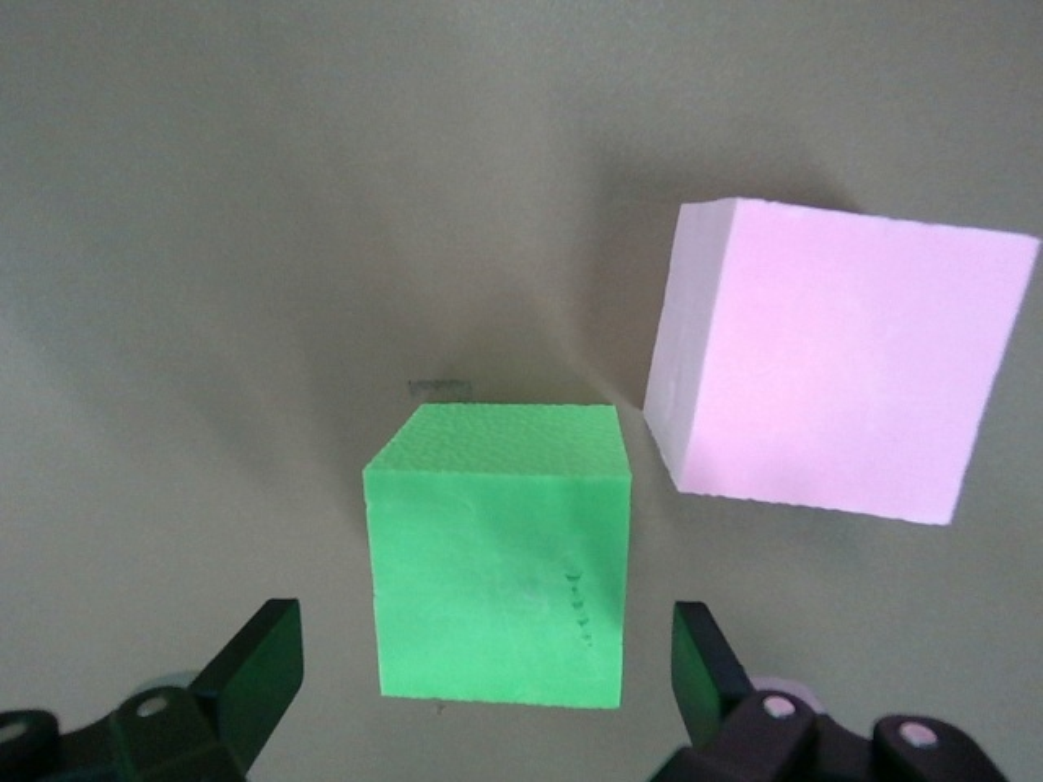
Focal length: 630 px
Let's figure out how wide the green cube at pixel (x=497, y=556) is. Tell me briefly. Somewhere near 57 mm.
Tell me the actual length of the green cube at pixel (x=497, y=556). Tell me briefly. My estimate is 79 mm.
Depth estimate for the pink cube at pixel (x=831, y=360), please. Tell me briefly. Roughly 127 mm.
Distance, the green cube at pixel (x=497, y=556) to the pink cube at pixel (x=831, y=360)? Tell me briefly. Around 81 mm, point to point.
